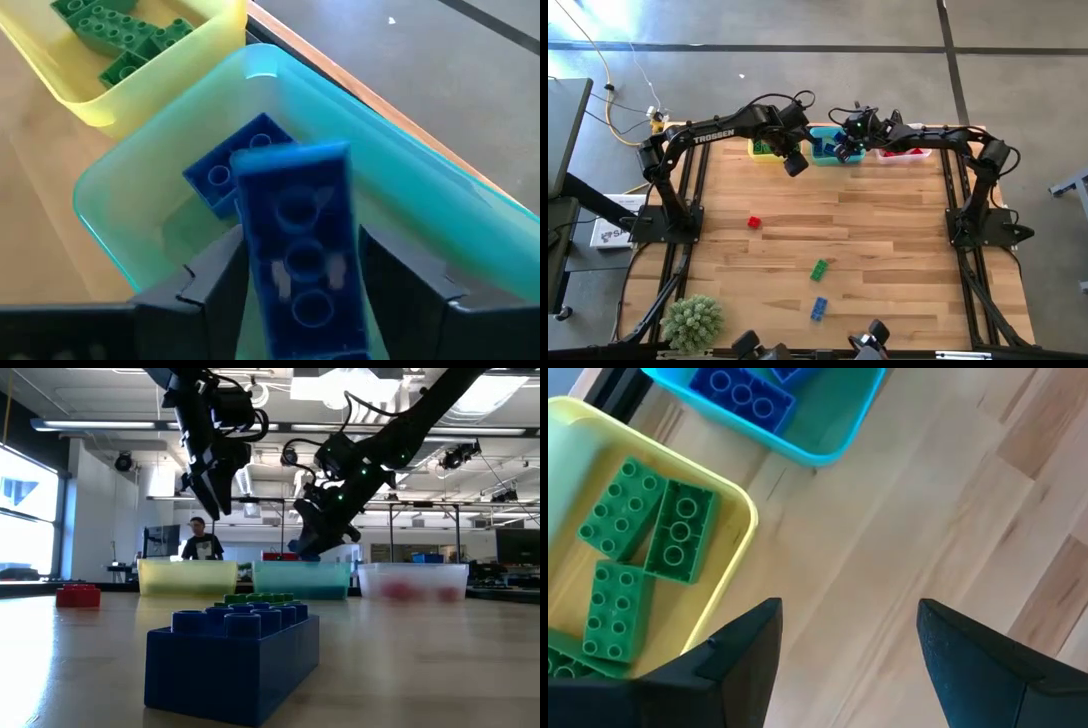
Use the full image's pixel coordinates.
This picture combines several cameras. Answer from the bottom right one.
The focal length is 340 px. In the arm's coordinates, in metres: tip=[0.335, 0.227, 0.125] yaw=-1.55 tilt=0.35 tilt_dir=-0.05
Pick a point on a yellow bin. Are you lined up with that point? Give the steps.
Yellow bin: at (735, 524)
Where the gripper would land: (835, 583)
Error right in the picture ~ -0.071 m
Error up in the picture ~ 0.042 m
Picture right, in the arm's axes = (cos(yaw), sin(yaw)) = (cos(-1.55), sin(-1.55)) = (0.021, -1.000)
Picture up, in the arm's axes = (-sin(yaw), cos(yaw)) = (1.000, 0.021)
Move = error right * picture right + error up * picture up = -0.071 * (0.021, -1.000) + 0.042 * (1.000, 0.021) = (0.041, 0.072) m
New position = tip + move = (0.335, 0.227) + (0.041, 0.072) = (0.376, 0.299) m
Distance to move = sqrt(0.041**2 + 0.072**2) = 0.083 m
Lined up (within 0.02 m)? 0.083 >= 0.02, so no
